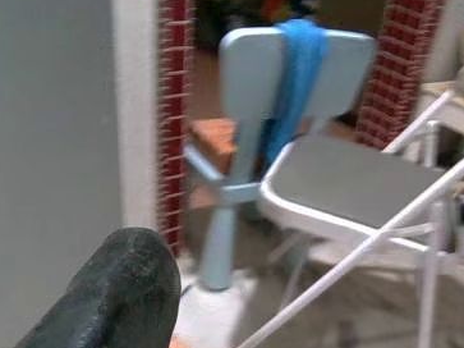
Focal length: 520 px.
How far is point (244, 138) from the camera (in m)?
1.130
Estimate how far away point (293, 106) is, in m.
1.078
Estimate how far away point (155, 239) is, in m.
0.094
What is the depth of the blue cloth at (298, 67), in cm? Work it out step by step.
Real size ~ 24.6 cm
Opposite edges: (290, 141), (304, 19)
Size in pixels = sqrt((304 - 290)**2 + (141 - 19)**2) = 123 px
Distance = focal length * real size / size in pixels = 520 * 24.6 / 123 = 104.0 cm
